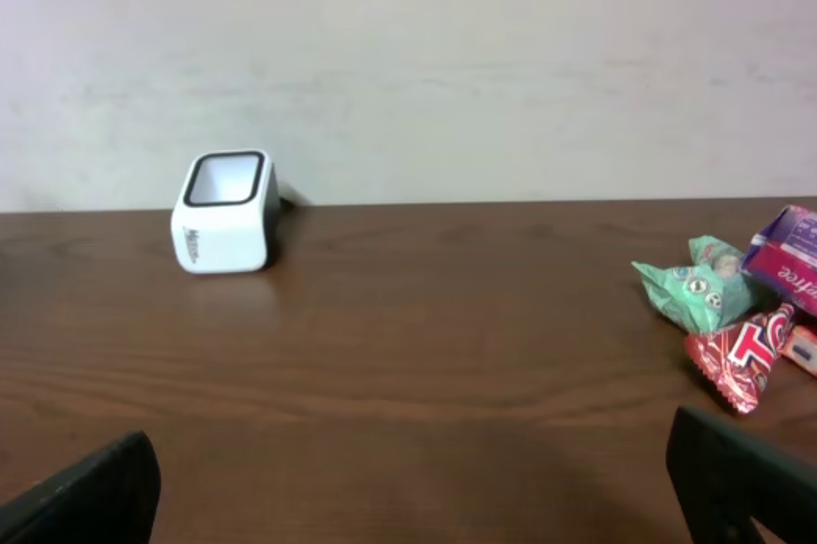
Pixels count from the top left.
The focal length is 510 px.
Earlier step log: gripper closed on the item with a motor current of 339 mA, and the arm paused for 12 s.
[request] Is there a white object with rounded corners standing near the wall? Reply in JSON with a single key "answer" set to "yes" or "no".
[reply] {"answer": "yes"}
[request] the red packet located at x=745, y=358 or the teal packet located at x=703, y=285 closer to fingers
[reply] It's the red packet.
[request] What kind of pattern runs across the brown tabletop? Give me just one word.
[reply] Woodgrain
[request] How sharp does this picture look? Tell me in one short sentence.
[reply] The picture looks somewhat soft, with fine details a little blurry.
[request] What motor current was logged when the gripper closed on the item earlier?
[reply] It was 339 mA
